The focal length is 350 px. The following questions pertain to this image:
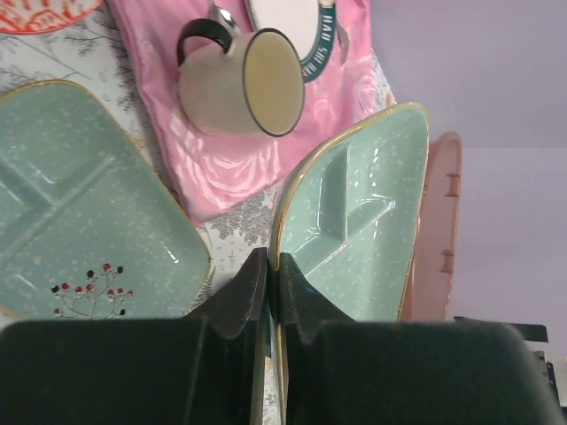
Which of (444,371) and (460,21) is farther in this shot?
(460,21)

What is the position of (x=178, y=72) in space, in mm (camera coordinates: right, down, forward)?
(-87, -128, 307)

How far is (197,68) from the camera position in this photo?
0.964ft

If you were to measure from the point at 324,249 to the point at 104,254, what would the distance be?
0.17m

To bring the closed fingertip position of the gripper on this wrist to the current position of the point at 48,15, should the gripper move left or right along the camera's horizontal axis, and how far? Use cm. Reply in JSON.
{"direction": "left", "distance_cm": 10.7}

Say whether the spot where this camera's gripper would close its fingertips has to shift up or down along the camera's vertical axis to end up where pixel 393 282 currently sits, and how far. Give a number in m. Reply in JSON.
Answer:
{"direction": "down", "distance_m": 0.025}

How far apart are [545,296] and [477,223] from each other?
21.2cm

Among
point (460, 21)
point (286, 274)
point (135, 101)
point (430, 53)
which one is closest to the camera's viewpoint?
point (286, 274)

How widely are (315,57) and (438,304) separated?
1.938ft

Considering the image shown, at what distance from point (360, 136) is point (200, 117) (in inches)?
7.42

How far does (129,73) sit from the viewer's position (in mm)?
280

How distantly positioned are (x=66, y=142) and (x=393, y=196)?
0.21m

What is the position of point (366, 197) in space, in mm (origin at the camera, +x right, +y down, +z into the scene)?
(51, -10, 198)

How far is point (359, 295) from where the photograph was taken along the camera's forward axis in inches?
8.83

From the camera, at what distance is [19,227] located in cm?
21.4

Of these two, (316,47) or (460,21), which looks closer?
(316,47)

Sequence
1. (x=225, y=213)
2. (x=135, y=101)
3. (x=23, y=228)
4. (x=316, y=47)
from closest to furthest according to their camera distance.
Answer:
(x=23, y=228), (x=135, y=101), (x=225, y=213), (x=316, y=47)

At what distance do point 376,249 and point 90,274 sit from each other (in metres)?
0.20

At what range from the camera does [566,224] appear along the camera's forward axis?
78.0 centimetres

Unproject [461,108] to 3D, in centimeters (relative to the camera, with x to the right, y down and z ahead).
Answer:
(43.0, -25.0, 80.3)

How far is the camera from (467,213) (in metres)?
0.89

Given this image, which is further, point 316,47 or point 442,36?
point 442,36

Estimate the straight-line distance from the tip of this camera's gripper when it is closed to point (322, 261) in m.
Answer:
0.04

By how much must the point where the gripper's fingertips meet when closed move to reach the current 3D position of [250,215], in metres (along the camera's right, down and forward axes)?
(-0.031, -0.018, 0.278)

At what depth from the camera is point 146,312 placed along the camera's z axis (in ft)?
0.96

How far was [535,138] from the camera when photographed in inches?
32.78

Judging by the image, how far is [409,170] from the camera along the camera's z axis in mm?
195
